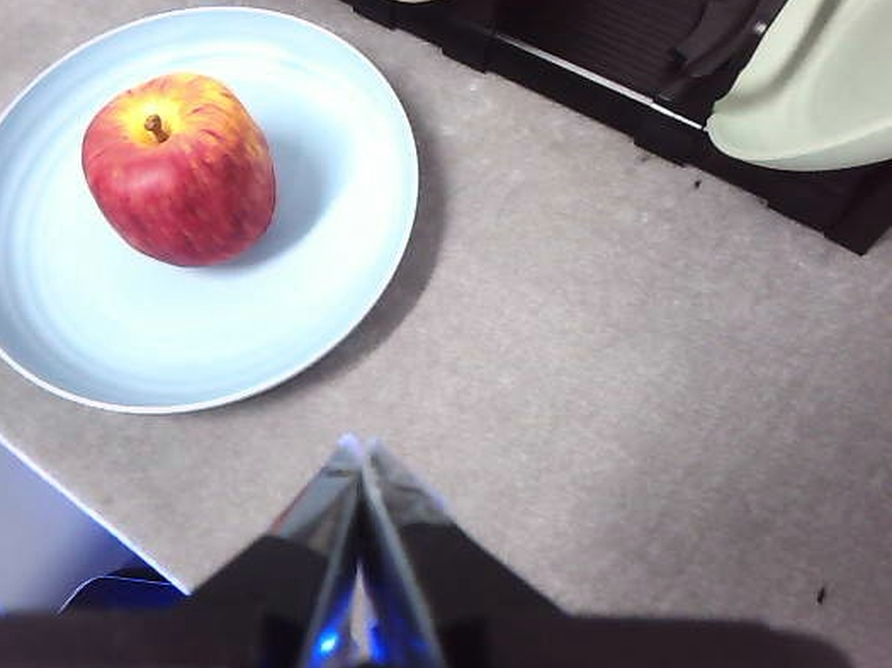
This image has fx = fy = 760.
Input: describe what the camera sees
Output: A red and yellow apple sits on a light blue plate on a speckled grey-beige surface, with a dark rack and a pale green piece of dishware at the top right and the gripper tips at the bottom.
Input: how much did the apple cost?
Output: I can't tell the apple's price from a photo.
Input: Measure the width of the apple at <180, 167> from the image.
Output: around 6.8 cm
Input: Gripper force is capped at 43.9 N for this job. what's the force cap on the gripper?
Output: The gripper force cap is 43.9 N.
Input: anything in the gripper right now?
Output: No, nothing
